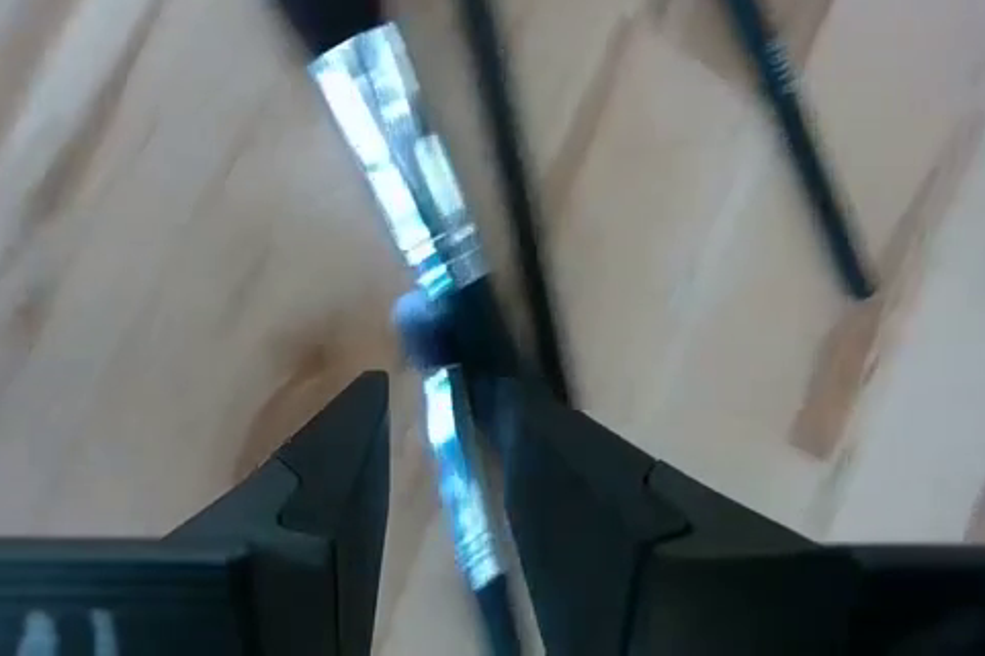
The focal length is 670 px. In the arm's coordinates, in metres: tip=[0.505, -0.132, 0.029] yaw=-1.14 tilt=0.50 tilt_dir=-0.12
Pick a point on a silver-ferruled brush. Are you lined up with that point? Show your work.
Silver-ferruled brush: pixel (394, 113)
Spot straight below the gripper: (455, 410)
Error right in the image ≈ -0.012 m
Error up in the image ≈ 0.045 m
Image right, in the arm's axes = (cos(yaw), sin(yaw)) = (cos(-1.14), sin(-1.14)) = (0.418, -0.909)
Image up, in the arm's axes = (-sin(yaw), cos(yaw)) = (0.909, 0.418)
Move = error right × image right + error up × image up = -0.012 × (0.418, -0.909) + 0.045 × (0.909, 0.418) = (0.036, 0.030) m
Goal = tip + move = (0.505, -0.132) + (0.036, 0.030) = (0.541, -0.102) m
Length of the move = √(0.036² + 0.030²) = 0.047 m
Lined up (within 0.02 m)? 0.047 ≥ 0.02, so no
